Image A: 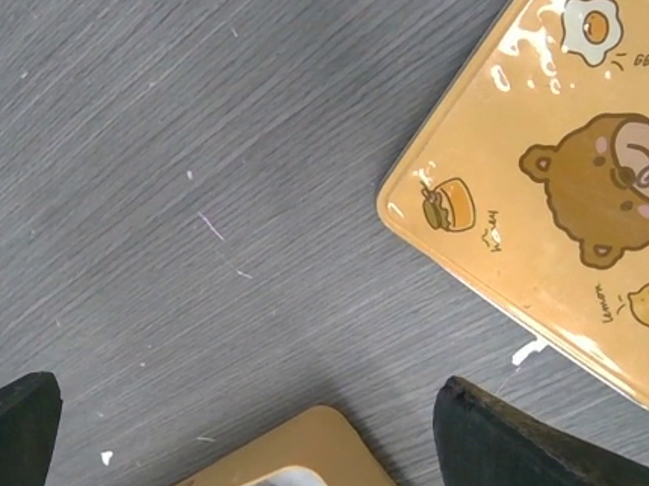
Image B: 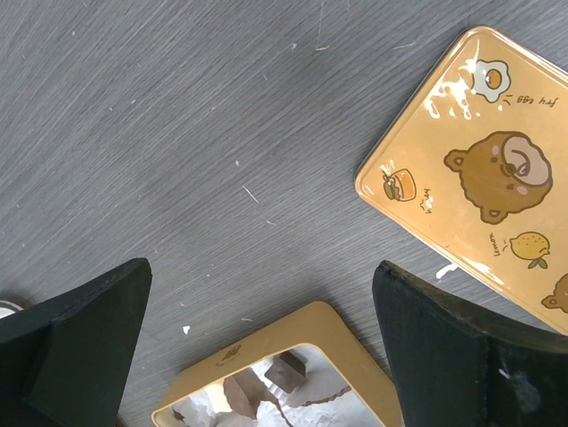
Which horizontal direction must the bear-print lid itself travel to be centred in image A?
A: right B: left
B: left
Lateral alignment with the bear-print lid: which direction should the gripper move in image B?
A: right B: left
A: right
